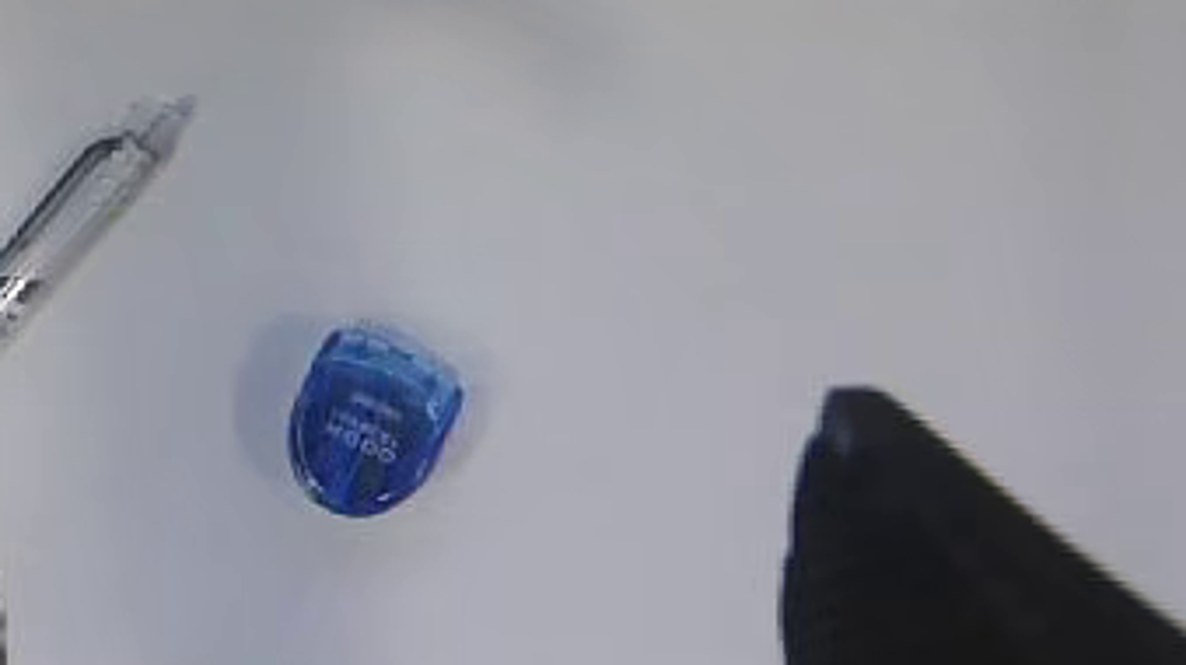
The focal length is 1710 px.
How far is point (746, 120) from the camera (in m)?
0.423
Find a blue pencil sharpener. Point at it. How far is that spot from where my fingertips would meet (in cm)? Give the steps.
Where the fingertips would meet: pixel (377, 445), depth ≈ 12.1 cm
Blue pencil sharpener: pixel (376, 411), depth ≈ 40.1 cm
Ahead = object depth − fingertip depth = 40.1 − 12.1 = 28.0 cm
Right of the fingertips ≈ -0.3 cm
Down from the fingertips ≈ 5.1 cm
Total distance = √(ahead² + right² + down²) = √(28.0² + (-0.3)² + 5.1²) = 28.5 cm
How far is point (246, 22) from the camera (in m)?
0.438
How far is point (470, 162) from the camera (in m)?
0.427
